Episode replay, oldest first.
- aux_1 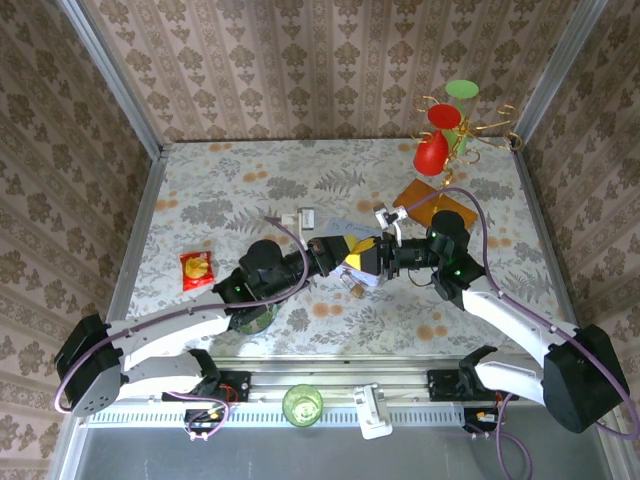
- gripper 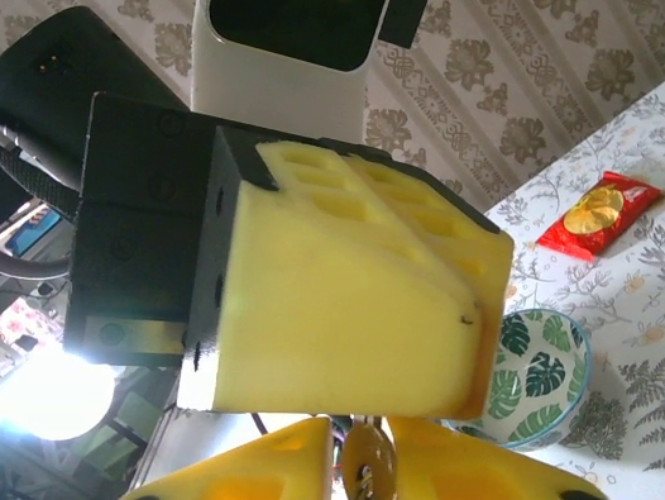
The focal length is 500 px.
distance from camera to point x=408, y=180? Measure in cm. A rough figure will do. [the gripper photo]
11 centimetres.
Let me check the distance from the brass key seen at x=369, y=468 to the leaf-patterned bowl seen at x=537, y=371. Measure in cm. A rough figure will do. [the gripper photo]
36 centimetres.
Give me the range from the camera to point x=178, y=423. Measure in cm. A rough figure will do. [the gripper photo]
91 centimetres.
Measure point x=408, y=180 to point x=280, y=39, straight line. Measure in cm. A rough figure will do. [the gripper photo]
5 centimetres.
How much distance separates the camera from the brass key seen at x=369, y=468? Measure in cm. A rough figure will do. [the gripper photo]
8 centimetres.
